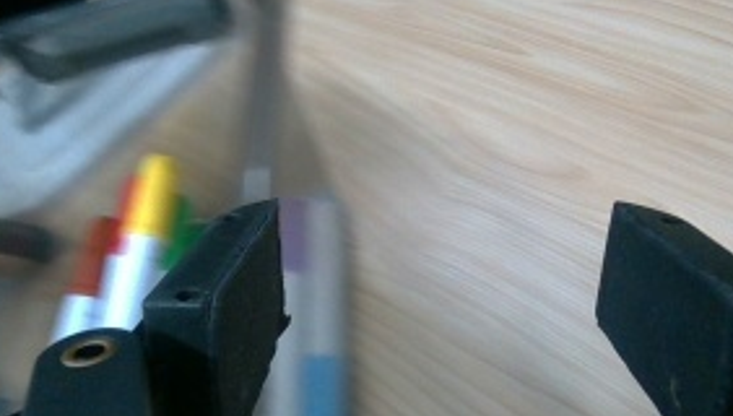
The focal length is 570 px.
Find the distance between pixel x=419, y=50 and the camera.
About 35.5 cm.
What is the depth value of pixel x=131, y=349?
About 6.7 cm.
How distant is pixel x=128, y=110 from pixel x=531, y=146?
About 28.3 cm.
